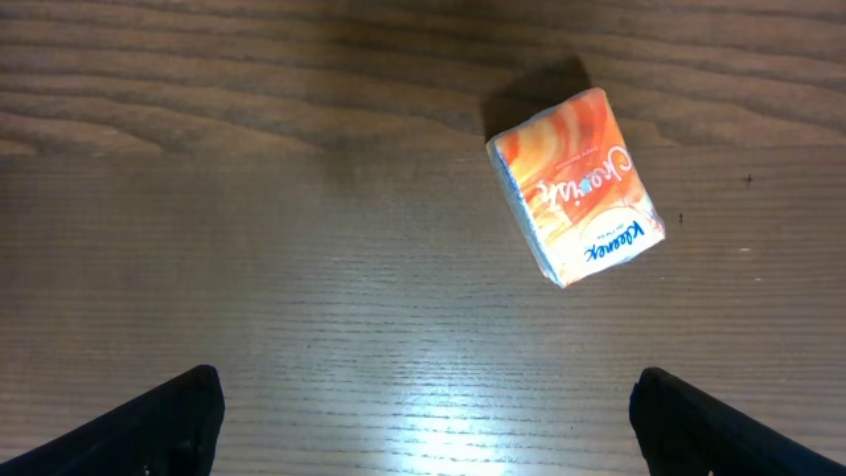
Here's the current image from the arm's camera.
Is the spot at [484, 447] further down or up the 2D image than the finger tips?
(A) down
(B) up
A
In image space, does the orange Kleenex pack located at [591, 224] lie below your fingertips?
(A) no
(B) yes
A
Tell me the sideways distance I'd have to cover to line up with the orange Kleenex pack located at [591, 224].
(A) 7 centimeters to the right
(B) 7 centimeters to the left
A
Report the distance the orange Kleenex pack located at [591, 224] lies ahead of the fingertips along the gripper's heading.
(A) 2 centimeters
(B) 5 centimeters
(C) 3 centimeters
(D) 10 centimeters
D
